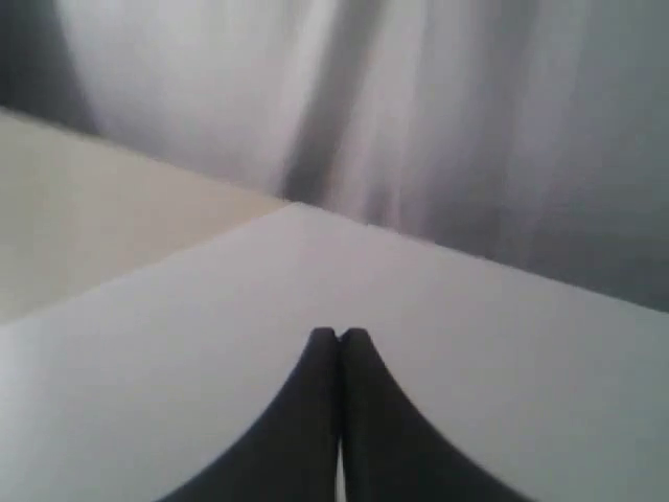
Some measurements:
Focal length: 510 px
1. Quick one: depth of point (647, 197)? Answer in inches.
approx. 26.3 in
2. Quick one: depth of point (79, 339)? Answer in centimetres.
approx. 49.9 cm
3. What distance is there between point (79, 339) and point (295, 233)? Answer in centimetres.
approx. 33.0 cm
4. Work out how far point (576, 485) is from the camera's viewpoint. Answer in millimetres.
approx. 370 mm
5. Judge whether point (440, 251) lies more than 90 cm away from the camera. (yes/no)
no
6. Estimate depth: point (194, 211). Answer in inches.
approx. 33.6 in
